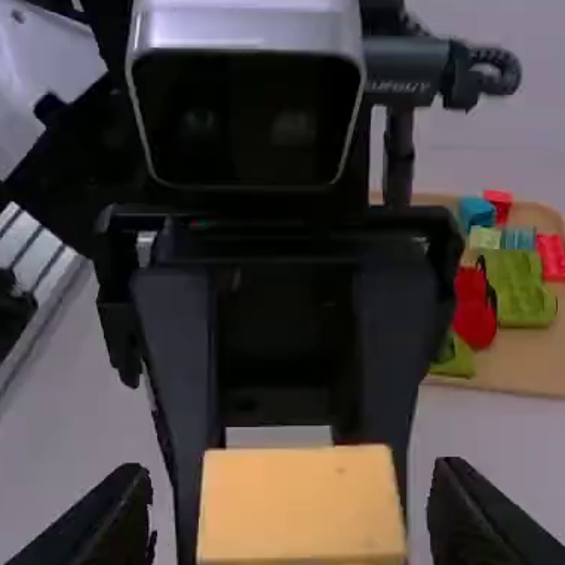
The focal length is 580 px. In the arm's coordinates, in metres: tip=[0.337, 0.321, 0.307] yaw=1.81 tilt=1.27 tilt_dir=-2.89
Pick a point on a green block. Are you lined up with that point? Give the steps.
Green block: pixel (454, 362)
Going straight down, the gripper lands at: (293, 492)
Gap right in the image ≈ 0.132 m
Gap up in the image ≈ 0.277 m
Image right, in the arm's axes = (cos(yaw), sin(yaw)) = (cos(1.81), sin(1.81)) = (-0.237, 0.972)
Image up, in the arm's axes = (-sin(yaw), cos(yaw)) = (-0.972, -0.237)
Move = gap right × image right + gap up × image up = 0.132 × (-0.237, 0.972) + 0.277 × (-0.972, -0.237) = (-0.301, 0.063) m
Target = tip + move = (0.337, 0.321) + (-0.301, 0.063) = (0.036, 0.384) m
Distance to move = √((-0.301)² + 0.063²) = 0.308 m
Lined up (within 0.02 m)? 0.308 ≥ 0.02, so no
